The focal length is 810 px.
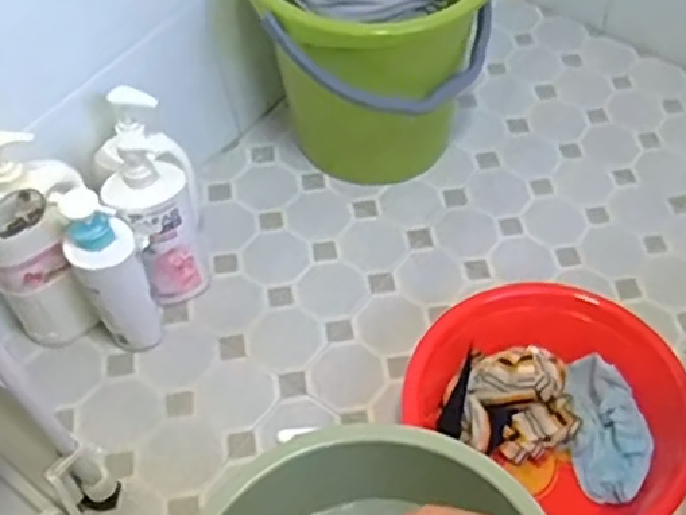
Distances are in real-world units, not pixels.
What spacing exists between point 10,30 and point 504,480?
78.7 cm

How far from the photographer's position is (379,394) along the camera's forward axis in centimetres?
100.3

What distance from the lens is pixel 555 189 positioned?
1223mm

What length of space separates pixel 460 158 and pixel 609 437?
51.0 centimetres

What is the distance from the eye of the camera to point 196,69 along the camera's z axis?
1.153 metres

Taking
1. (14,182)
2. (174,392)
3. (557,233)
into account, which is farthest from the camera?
(557,233)

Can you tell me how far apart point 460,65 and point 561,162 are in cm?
26.0

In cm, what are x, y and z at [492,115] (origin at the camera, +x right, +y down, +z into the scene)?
(24.5, -23.2, 130.8)

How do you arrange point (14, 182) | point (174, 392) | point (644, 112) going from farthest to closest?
1. point (644, 112)
2. point (174, 392)
3. point (14, 182)

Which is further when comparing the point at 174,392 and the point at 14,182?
the point at 174,392

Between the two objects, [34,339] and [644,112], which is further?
[644,112]

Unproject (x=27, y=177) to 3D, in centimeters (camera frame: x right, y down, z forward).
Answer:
(-33.4, -8.5, 93.0)

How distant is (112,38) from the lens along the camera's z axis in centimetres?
109.0

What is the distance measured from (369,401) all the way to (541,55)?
73.3cm

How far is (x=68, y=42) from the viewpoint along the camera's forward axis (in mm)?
1070

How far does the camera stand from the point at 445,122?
1287 mm

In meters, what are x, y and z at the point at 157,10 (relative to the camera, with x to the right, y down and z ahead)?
(-0.233, -0.316, 1.092)

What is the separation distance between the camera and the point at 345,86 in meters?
1.033

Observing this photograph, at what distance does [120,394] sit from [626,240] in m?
0.724

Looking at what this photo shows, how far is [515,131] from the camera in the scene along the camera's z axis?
50.99 inches

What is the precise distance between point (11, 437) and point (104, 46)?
0.491m

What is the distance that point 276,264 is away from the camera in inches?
45.28

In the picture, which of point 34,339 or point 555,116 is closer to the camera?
point 34,339
